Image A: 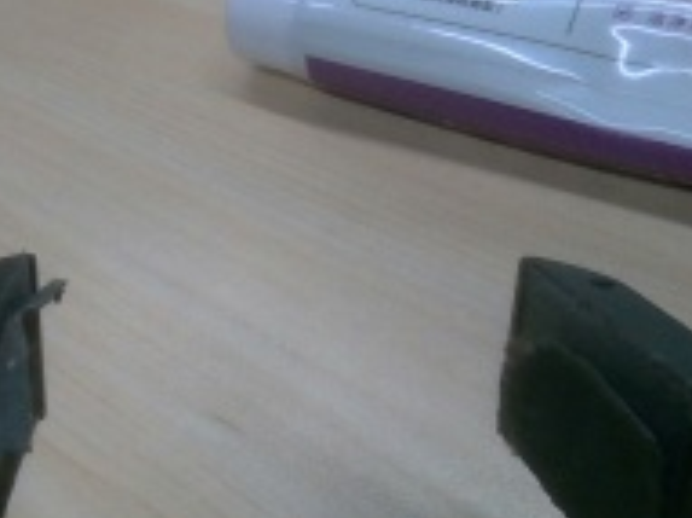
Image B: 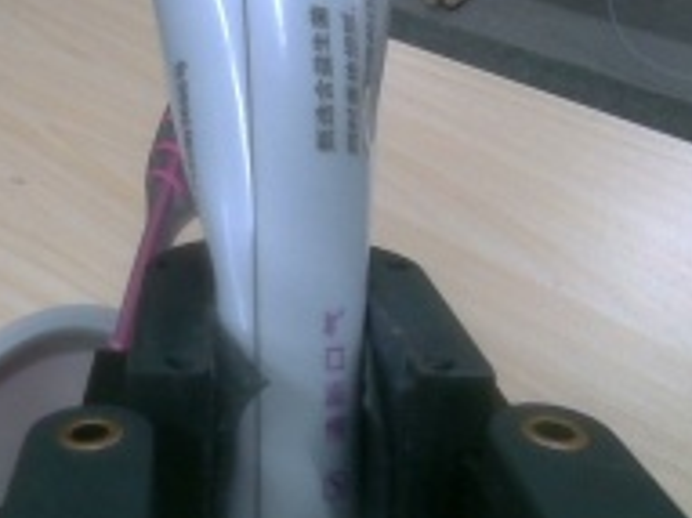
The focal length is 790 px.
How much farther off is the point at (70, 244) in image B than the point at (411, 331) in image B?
by 0.234 meters
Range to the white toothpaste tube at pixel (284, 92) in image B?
Somewhere near 0.082 meters.
